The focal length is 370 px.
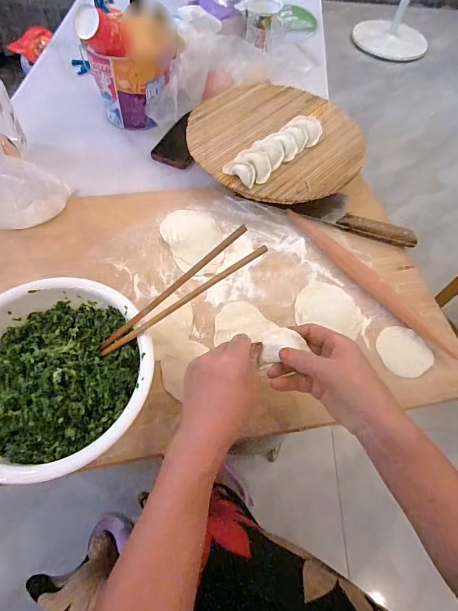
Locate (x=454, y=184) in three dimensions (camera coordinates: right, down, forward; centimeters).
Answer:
(86.0, -46.3, 143.9)

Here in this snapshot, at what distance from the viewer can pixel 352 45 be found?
217.8 cm

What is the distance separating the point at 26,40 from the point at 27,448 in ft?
4.809

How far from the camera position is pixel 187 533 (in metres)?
0.324

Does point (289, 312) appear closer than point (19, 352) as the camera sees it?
No

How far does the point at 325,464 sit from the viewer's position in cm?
91.9

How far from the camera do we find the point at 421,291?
0.569 metres

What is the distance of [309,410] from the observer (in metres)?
0.461

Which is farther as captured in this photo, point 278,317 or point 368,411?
point 278,317

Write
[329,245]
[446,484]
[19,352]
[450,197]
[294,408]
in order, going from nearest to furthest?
[446,484], [19,352], [294,408], [329,245], [450,197]

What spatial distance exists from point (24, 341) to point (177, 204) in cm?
33.8

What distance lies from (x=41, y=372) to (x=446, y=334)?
0.521 metres

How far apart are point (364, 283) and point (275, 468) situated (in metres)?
0.552

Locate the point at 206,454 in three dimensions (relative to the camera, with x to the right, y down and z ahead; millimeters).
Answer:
(-22, 140, 351)

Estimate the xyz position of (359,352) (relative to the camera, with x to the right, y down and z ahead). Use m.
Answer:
(0.130, 0.047, 0.379)

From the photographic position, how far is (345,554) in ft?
2.767

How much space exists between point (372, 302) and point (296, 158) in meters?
0.276

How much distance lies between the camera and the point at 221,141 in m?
0.641

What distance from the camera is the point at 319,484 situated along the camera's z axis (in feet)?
2.964

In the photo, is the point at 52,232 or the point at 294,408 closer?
the point at 294,408

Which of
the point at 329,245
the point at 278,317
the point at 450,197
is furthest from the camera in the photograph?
the point at 450,197

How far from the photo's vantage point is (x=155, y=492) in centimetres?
33.9

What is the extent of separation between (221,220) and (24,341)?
344 mm
